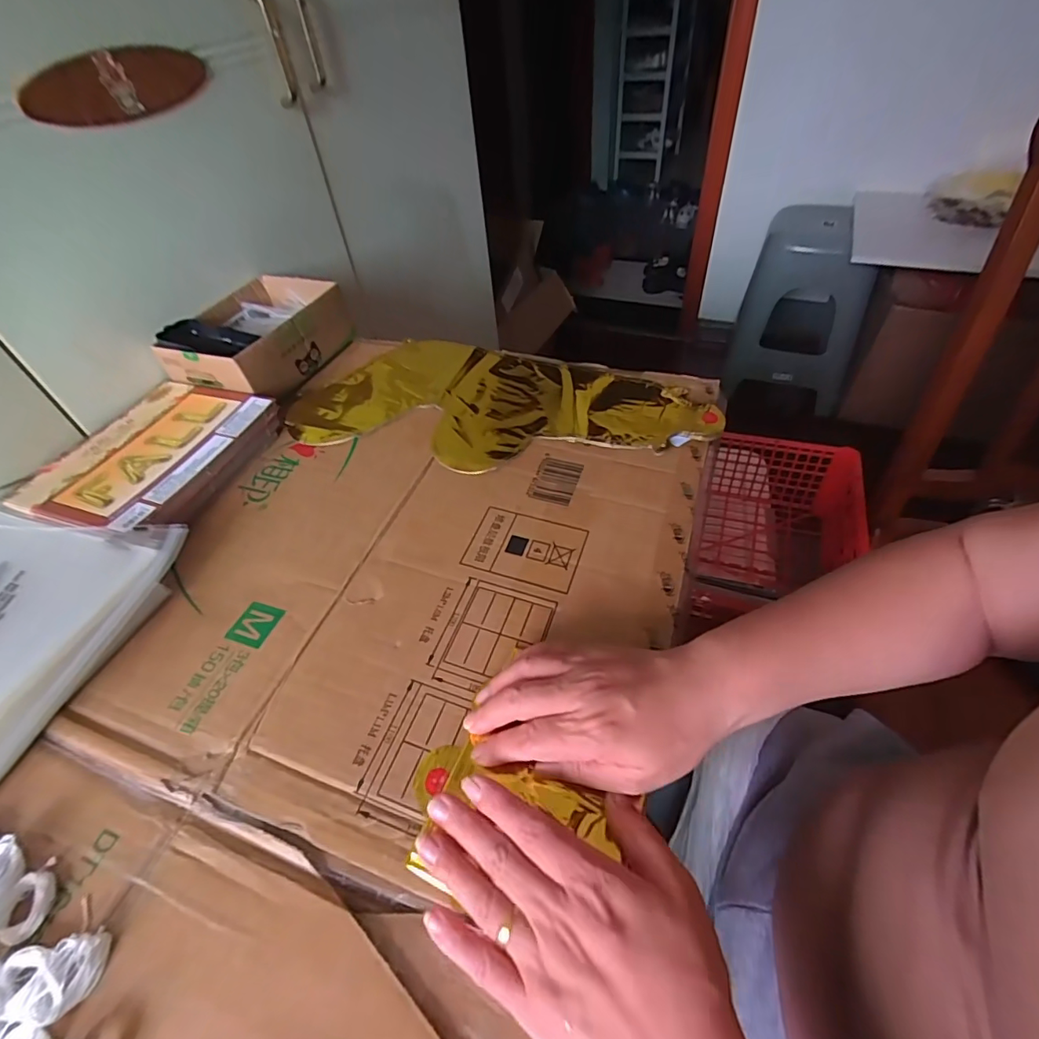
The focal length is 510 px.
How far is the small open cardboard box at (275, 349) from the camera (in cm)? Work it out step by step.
Edge pixels: (169, 379), (336, 283)
Real size ≈ 22.6 cm
Size in pixels = √((336 − 169)² + (379 − 283)²) = 193 px
Depth = focal length × real size ÷ size in pixels = 510 × 22.6 ÷ 193 = 59.7 cm
